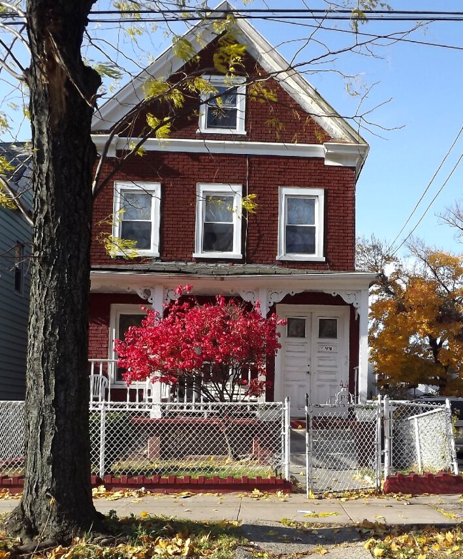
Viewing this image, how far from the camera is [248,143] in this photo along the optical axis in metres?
15.1

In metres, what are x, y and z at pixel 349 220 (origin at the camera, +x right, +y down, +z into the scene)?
(2.71, -1.35, 15.16)

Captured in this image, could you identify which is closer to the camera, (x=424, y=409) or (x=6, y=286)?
(x=424, y=409)

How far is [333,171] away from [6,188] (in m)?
9.29

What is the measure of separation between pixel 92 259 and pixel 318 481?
754cm

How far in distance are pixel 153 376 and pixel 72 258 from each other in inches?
219

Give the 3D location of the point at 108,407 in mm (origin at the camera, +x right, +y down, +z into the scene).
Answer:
(-1841, 1909, 9765)

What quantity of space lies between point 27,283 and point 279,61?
9354 millimetres

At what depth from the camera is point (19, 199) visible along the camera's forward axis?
7.28 meters

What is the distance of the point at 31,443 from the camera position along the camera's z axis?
20.8 feet

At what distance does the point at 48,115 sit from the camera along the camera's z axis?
21.6 ft

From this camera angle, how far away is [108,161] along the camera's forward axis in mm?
15341

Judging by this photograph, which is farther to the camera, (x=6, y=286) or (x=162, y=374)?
(x=6, y=286)

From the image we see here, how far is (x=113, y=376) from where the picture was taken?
48.4ft

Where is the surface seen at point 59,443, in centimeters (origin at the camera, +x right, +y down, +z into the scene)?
(-165, 157, 628)

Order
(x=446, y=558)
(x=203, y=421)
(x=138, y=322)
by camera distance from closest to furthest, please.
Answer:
(x=446, y=558), (x=203, y=421), (x=138, y=322)

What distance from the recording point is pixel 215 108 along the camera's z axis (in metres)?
15.6

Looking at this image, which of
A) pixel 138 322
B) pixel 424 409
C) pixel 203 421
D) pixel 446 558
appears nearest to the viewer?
pixel 446 558

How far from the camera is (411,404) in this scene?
10.9m

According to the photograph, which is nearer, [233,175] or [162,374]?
[162,374]

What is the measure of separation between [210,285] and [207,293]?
74cm

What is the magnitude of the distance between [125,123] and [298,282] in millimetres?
5308

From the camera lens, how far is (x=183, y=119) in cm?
1530
